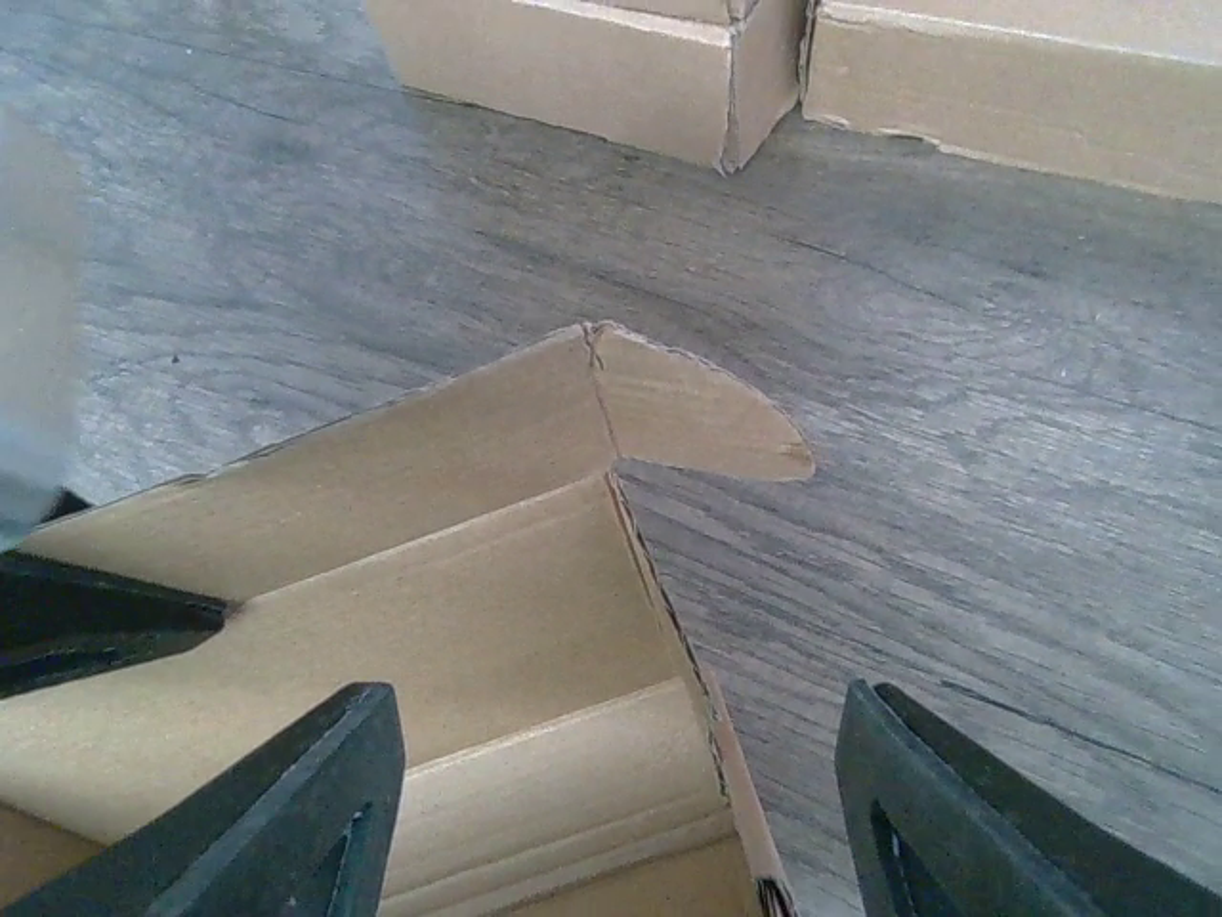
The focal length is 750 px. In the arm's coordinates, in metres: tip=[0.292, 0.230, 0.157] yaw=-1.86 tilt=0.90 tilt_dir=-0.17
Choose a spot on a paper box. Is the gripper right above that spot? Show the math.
Paper box: pixel (690, 81)
Spot straight below the gripper: (689, 781)
Offset right in the picture ~ 0.014 m
Offset up in the picture ~ 0.242 m
Picture right, in the arm's axes = (cos(yaw), sin(yaw)) = (cos(-1.86), sin(-1.86)) = (-0.285, -0.958)
Picture up, in the arm's axes = (-sin(yaw), cos(yaw)) = (0.958, -0.285)
Move = offset right * picture right + offset up * picture up = 0.014 * (-0.285, -0.958) + 0.242 * (0.958, -0.285) = (0.228, -0.082) m
Target = tip + move = (0.292, 0.230) + (0.228, -0.082) = (0.520, 0.148) m
Distance to move = sqrt(0.228**2 + (-0.082)**2) = 0.242 m
Lined up (within 0.02 m)? 0.242 >= 0.02, so no
